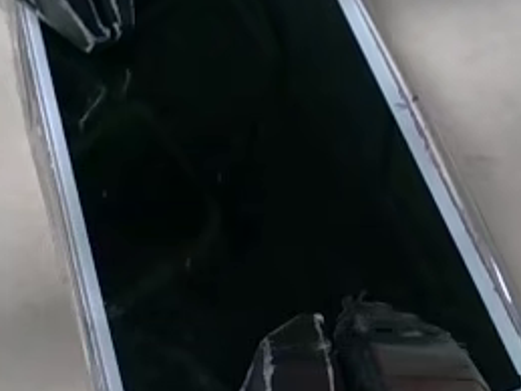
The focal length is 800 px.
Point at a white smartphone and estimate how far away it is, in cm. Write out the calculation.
Pixel: (244, 168)
Opposite edges: (73, 268), (448, 174)
Size in the image = √((448 − 73)² + (268 − 174)²) = 387 px
Real size ≈ 5.6 cm
Depth = focal length × real size / size in the image = 800 × 5.6 / 387 = 11.6 cm
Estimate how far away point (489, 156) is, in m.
0.116
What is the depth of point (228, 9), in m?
0.128
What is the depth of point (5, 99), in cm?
12.4
